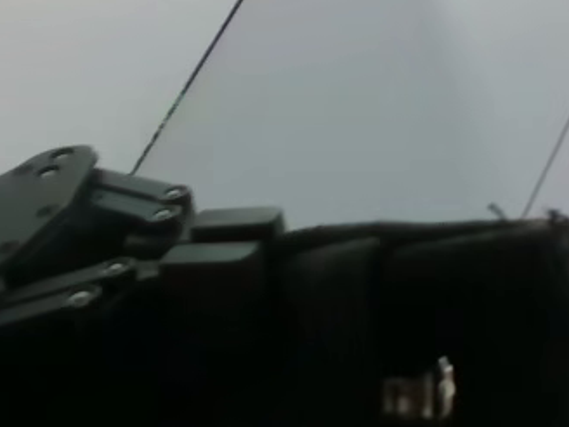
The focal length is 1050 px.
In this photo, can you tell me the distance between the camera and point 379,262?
0.554ft

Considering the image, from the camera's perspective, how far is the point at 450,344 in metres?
0.164

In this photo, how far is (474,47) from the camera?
823 millimetres

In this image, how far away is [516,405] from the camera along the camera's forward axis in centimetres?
16.0

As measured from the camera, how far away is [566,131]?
74.2cm

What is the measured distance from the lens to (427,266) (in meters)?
0.164

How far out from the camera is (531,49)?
2.615 feet

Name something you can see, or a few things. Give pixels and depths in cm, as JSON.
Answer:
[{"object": "zipper", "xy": [424, 391], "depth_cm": 16.5}]
